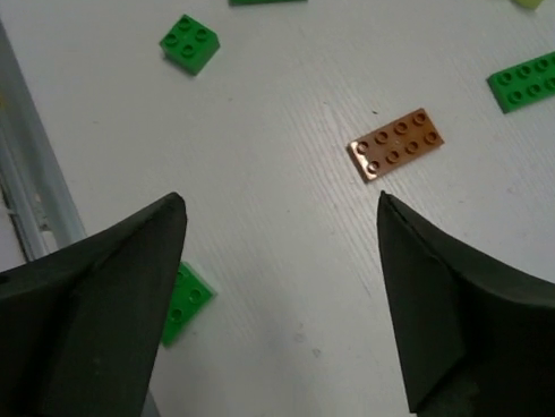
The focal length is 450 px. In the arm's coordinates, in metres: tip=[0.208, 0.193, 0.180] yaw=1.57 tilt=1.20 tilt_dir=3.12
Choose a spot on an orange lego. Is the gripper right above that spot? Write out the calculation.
Orange lego: at (408, 137)
Spot straight below the gripper: (282, 252)
Gap right in the image ~ 0.091 m
Gap up in the image ~ 0.081 m
Image right, in the arm's axes = (cos(yaw), sin(yaw)) = (cos(1.57), sin(1.57)) = (0.001, 1.000)
Image up, in the arm's axes = (-sin(yaw), cos(yaw)) = (-1.000, 0.001)
Move = gap right * image right + gap up * image up = 0.091 * (0.001, 1.000) + 0.081 * (-1.000, 0.001) = (-0.081, 0.091) m
Target = tip + move = (0.208, 0.193) + (-0.081, 0.091) = (0.127, 0.284) m
Length of the move = sqrt((-0.081)**2 + 0.091**2) = 0.122 m
Lined up (within 0.02 m)? 0.122 >= 0.02, so no
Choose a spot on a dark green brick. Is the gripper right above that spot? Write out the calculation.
Dark green brick: at (537, 79)
Spot straight below the gripper: (282, 252)
Gap right in the image ~ 0.193 m
Gap up in the image ~ 0.128 m
Image right, in the arm's axes = (cos(yaw), sin(yaw)) = (cos(1.57), sin(1.57)) = (0.001, 1.000)
Image up, in the arm's axes = (-sin(yaw), cos(yaw)) = (-1.000, 0.001)
Move = gap right * image right + gap up * image up = 0.193 * (0.001, 1.000) + 0.128 * (-1.000, 0.001) = (-0.128, 0.193) m
Target = tip + move = (0.208, 0.193) + (-0.128, 0.193) = (0.080, 0.386) m
Length of the move = sqrt((-0.128)**2 + 0.193**2) = 0.232 m
Lined up (within 0.02 m)? 0.232 >= 0.02, so no
